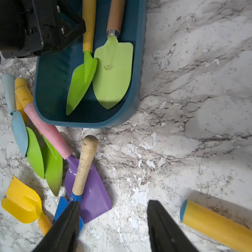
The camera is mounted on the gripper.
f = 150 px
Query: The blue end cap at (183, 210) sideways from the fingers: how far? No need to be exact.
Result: Right by 8 cm.
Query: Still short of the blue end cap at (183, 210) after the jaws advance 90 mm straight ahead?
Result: No.
